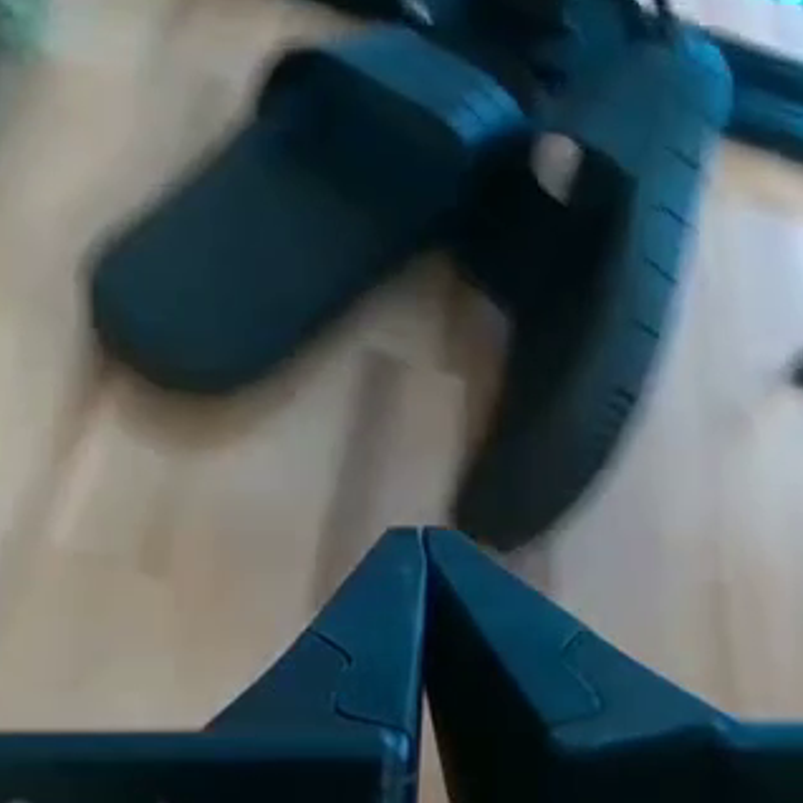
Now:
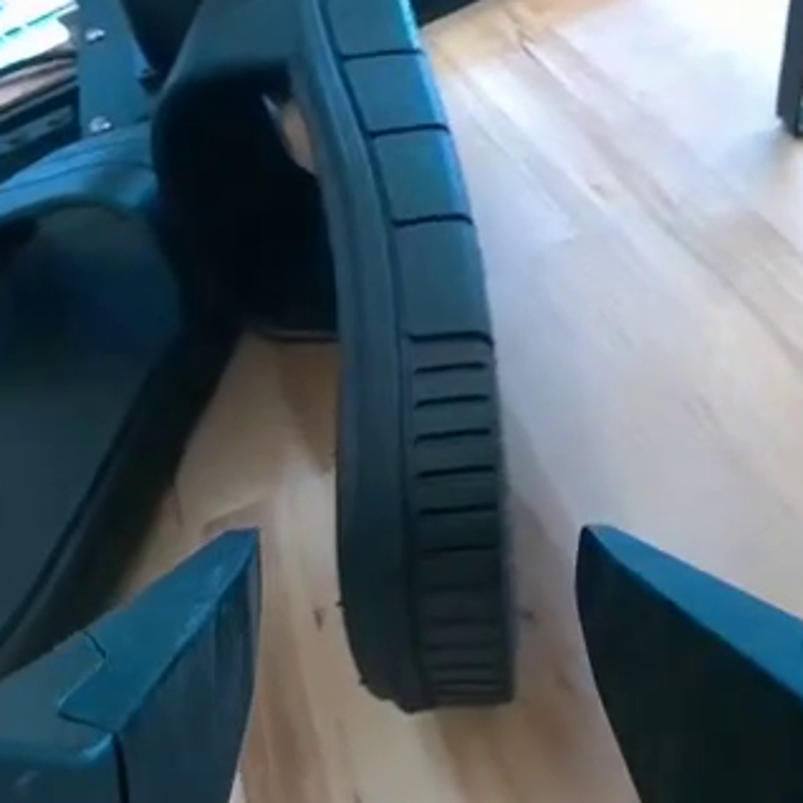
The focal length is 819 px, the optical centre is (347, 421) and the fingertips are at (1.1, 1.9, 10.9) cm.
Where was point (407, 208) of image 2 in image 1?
[642, 316]
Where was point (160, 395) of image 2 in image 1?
[379, 262]
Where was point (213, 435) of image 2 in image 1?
[387, 295]
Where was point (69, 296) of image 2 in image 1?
[363, 141]
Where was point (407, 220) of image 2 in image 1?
[638, 333]
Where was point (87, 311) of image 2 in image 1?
[368, 163]
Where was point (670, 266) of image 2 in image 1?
[692, 408]
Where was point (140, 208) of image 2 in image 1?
[471, 149]
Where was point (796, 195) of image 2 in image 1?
[771, 415]
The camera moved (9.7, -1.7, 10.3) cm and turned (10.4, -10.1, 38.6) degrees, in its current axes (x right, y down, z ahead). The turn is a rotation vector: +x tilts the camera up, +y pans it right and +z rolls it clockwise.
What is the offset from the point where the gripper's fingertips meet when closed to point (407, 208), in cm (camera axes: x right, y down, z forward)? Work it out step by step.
In image 1: (642, 316)
Lens distortion: small
Corrected for the turn = (642, 316) rotated by (-10.4, 10.1, -38.6) degrees = (704, 236)
Parallax in x = 704 − 407 = 297 px
Pixels from centre = 704 − 347 = 357 px
Depth = (focal length × move right − pixels from centre × move ahead) ÷ parallax = (819 × 9.7 − 357 × 10.3) ÷ 297 = (7944.3 − 3677.1) ÷ 297 = 4267.2 ÷ 297 = 14.4 cm
Right of the camera = (x − centre x) × depth ÷ focal length = (407 − 347) × 14.4 ÷ 819 = 1.1 cm
Down from the camera = (y − centre y) × depth ÷ focal length = (208 − 421) × 14.4 ÷ 819 = -3.7 cm
Offset = (right, down, depth) − fingertips = (1.1, -3.7, 14.4) − (1.1, 1.9, 10.9) = (0.0, -5.6, 3.5) cm
Between the fingers? no
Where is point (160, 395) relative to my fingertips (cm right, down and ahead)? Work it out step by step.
In image 1: (379, 262)
Lens distortion: small
Corrected for the turn = (379, 262) rotated by (-10.4, 10.1, -38.6) degrees = (455, 369)
Parallax in x = 455 − 160 = 295 px
Pixels from centre = 455 − 347 = 108 px
Depth = (focal length × move right − pixels from centre × move ahead) ÷ parallax = (819 × 9.7 − 108 × 10.3) ÷ 295 = (7944.3 − 1112.4) ÷ 295 = 6831.9 ÷ 295 = 23.2 cm
Right of the camera = (x − centre x) × depth ÷ focal length = (160 − 347) × 23.2 ÷ 819 = -5.3 cm
Down from the camera = (y − centre y) × depth ÷ focal length = (395 − 421) × 23.2 ÷ 819 = -0.7 cm
Offset = (right, down, depth) − fingertips = (-5.3, -0.7, 23.2) − (1.1, 1.9, 10.9) = (-6.4, -2.6, 12.3) cm
Between the fingers? no
